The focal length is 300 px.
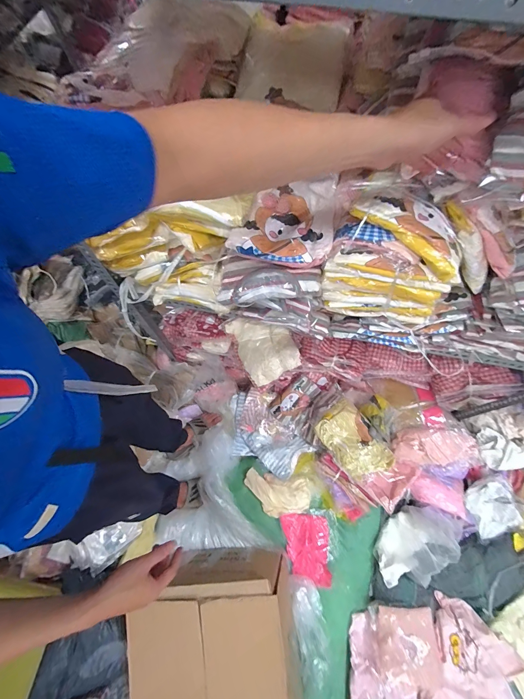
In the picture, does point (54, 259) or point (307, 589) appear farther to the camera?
point (54, 259)

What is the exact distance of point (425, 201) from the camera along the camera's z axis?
0.494 m

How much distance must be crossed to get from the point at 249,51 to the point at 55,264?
1.567 meters

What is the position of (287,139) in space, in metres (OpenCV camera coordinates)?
(0.025, -0.205, 0.290)

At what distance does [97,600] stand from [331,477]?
2.932 feet

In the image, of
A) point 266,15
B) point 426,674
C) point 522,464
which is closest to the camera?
point 266,15

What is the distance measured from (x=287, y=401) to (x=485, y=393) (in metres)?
0.757

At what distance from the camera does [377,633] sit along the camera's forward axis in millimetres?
1006

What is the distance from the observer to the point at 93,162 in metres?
0.223

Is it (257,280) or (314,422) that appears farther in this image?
(314,422)

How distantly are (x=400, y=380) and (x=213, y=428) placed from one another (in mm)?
824

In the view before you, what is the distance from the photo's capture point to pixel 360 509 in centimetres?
112.5

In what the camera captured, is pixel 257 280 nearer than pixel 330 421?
Yes

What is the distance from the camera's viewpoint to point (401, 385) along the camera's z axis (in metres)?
1.215

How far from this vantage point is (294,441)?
1.250 meters

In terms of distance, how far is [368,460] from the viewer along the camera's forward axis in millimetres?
1104

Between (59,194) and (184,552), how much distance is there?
50.66 inches

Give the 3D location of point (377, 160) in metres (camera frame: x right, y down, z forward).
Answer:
(0.140, -0.229, 0.360)

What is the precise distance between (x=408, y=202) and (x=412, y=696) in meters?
1.475

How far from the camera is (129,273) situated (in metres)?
0.773

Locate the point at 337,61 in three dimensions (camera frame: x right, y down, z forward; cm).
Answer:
(16.9, -64.6, 66.7)

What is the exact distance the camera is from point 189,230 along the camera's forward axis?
0.635 m

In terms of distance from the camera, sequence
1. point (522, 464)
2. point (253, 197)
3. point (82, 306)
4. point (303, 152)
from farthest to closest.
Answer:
point (82, 306), point (522, 464), point (253, 197), point (303, 152)
